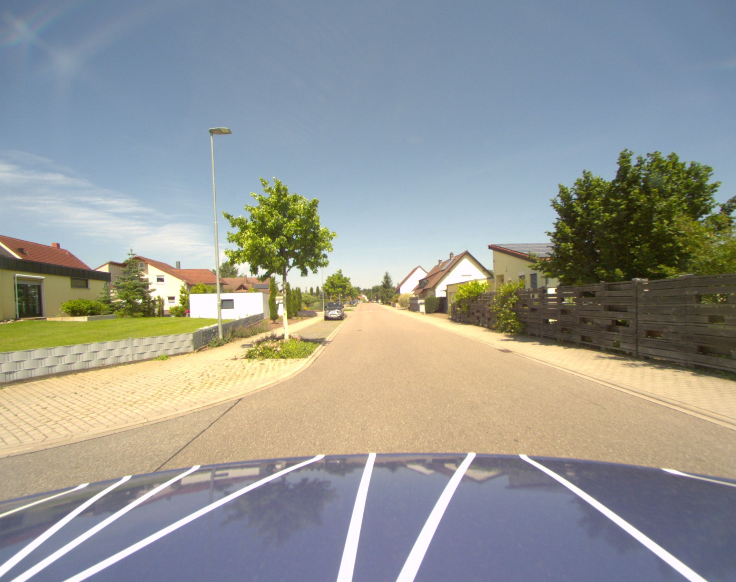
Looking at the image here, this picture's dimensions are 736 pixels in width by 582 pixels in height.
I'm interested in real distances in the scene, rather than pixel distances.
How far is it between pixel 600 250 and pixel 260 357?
10.00 m

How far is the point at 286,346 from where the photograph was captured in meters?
9.47

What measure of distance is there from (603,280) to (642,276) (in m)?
0.75

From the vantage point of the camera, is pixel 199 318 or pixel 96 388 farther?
pixel 199 318

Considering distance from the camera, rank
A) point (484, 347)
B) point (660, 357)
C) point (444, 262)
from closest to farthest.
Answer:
point (660, 357), point (484, 347), point (444, 262)

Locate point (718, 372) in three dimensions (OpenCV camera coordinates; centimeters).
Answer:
(631, 146, 510)

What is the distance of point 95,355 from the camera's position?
728 centimetres

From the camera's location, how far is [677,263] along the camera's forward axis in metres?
6.70

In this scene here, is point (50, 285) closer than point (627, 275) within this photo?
No

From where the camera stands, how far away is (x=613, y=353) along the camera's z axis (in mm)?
7388

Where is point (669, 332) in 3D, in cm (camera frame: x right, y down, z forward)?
(633, 87, 602)

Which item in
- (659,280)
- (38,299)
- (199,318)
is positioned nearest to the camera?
(659,280)

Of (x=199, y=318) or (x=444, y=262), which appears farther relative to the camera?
(x=444, y=262)

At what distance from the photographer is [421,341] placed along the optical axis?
11597mm

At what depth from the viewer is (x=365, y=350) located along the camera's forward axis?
1002 centimetres

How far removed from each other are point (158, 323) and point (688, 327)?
74.0 ft

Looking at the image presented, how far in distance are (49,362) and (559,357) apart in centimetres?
1254

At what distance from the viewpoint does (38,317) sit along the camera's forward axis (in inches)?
666

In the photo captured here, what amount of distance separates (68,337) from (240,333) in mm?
6595

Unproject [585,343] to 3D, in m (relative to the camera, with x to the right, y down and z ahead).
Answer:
(6.47, 1.56, 8.53)

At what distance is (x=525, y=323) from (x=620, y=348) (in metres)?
4.38

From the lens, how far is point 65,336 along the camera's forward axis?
1227 centimetres

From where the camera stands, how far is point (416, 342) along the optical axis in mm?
11352
